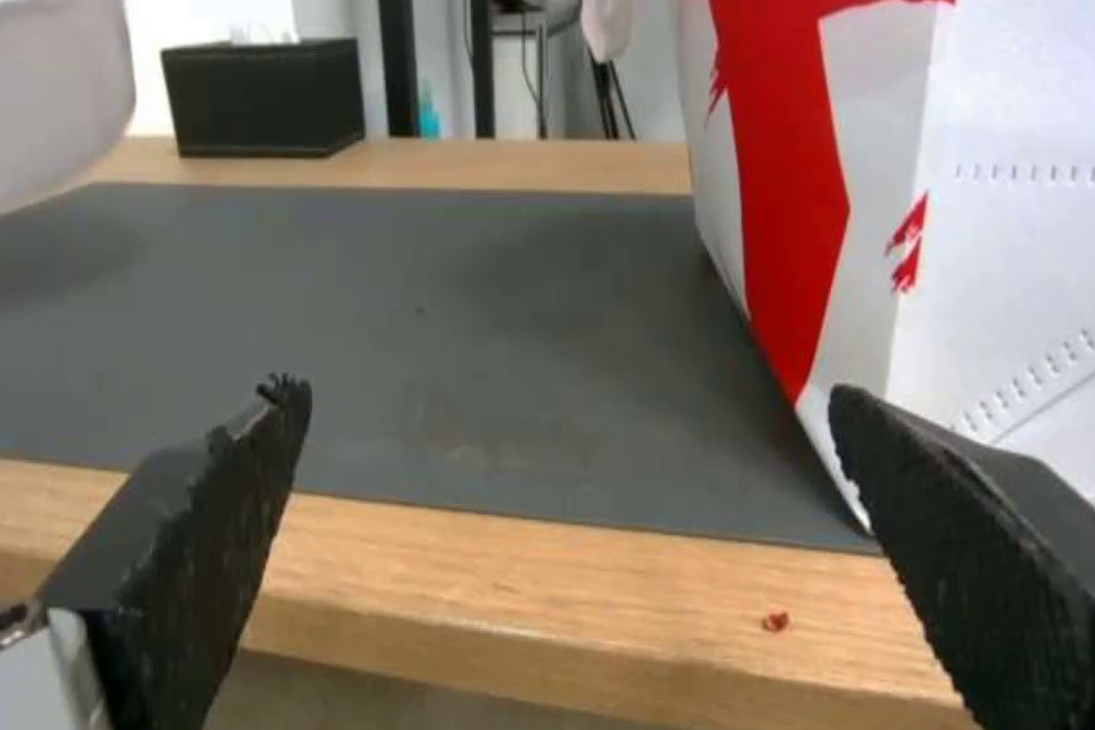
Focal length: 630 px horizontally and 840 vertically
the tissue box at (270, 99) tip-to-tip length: 0.23m
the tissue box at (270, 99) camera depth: 0.75m
